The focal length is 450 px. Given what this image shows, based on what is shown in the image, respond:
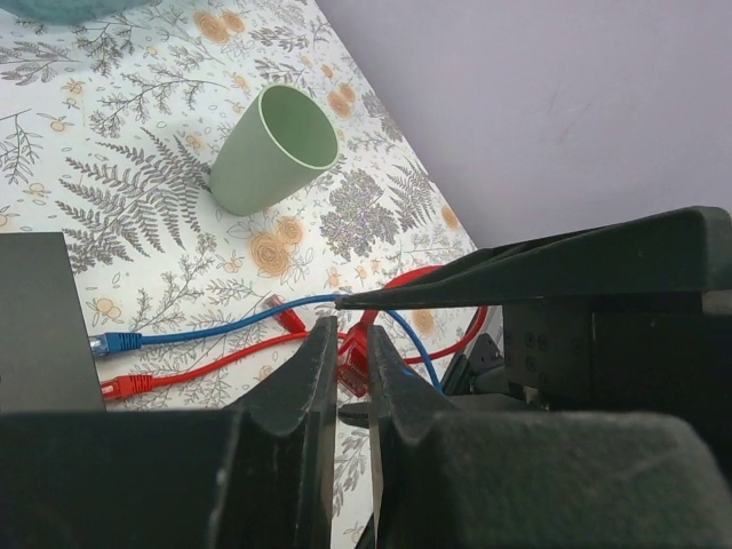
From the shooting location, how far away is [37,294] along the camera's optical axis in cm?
25.3

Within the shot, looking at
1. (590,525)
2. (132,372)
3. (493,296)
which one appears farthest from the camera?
(132,372)

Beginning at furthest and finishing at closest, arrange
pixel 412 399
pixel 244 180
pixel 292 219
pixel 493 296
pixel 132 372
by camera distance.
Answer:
pixel 292 219 > pixel 244 180 > pixel 132 372 > pixel 493 296 > pixel 412 399

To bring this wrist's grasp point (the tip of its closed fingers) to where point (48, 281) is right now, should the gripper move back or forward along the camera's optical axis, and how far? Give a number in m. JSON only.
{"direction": "forward", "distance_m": 0.109}

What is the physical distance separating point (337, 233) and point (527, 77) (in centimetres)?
36.8

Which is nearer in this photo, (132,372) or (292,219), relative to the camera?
(132,372)

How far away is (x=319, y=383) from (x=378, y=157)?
558mm

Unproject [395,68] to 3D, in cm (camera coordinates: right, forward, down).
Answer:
(5.9, 69.1, -32.6)

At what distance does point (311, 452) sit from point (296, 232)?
39.6 cm

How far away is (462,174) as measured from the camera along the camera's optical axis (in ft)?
2.369

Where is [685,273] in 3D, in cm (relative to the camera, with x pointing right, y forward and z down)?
(8.4, 11.3, -0.1)

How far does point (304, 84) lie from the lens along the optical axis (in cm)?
56.1

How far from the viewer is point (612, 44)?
0.559 m

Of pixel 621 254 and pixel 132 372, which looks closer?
pixel 621 254

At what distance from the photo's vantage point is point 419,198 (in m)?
0.653

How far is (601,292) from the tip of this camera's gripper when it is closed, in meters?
0.076

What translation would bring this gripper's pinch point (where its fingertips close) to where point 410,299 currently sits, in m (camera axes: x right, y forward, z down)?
(0.020, 0.010, -0.011)

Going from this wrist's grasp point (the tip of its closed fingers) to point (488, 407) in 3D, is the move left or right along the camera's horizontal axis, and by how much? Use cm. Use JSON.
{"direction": "right", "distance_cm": 5.4}

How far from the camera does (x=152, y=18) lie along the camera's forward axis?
425mm

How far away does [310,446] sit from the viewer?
65mm

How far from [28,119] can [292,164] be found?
185 mm

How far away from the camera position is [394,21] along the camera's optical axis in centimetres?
66.2

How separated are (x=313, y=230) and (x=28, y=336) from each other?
0.279 meters

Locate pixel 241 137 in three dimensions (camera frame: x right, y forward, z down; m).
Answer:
(-0.087, 0.339, -0.107)

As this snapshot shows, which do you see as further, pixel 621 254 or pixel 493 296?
pixel 493 296

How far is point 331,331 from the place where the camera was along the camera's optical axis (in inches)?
5.21

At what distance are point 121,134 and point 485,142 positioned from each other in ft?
1.688
